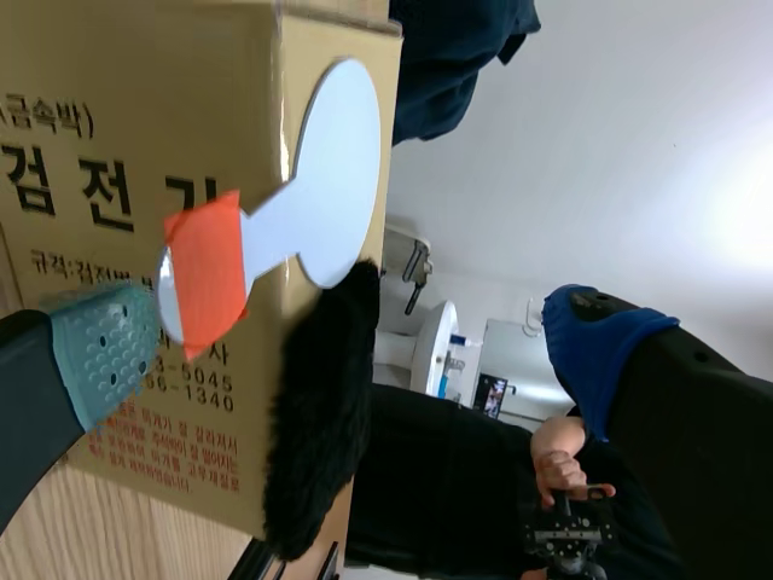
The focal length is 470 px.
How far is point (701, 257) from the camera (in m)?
1.87
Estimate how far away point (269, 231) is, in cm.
11.6
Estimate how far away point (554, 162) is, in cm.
160.5
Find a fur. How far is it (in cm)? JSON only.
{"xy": [320, 412], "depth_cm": 15.1}
